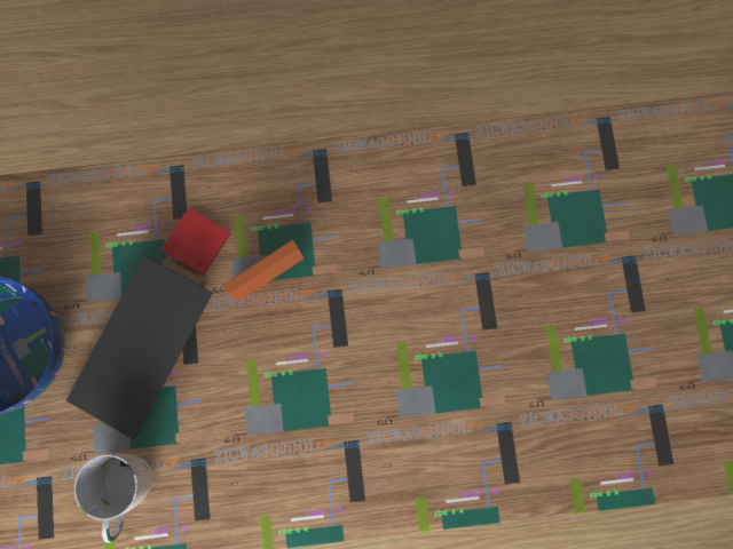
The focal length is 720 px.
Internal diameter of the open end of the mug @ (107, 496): 8.3 centimeters
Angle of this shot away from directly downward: 10 deg
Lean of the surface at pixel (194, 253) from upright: 90 deg
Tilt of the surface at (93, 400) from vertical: 81 deg
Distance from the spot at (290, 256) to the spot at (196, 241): 17.1 centimeters
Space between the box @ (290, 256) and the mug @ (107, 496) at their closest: 27.0 centimeters
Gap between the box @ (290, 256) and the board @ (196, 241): 5.3 centimeters
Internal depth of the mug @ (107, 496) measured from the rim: 9.5 centimeters
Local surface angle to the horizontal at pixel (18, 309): 0 deg
